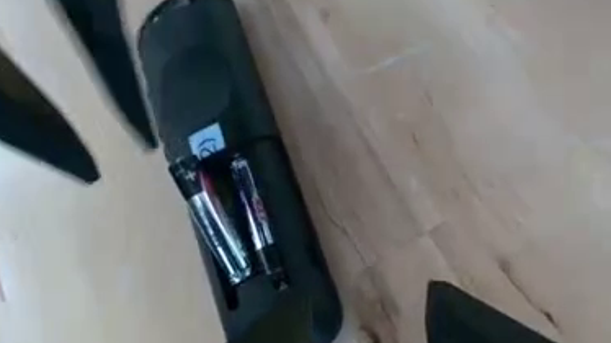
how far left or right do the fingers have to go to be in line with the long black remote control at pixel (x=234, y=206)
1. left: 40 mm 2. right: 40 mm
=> 1.
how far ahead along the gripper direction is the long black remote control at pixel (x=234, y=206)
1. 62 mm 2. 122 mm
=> 1.
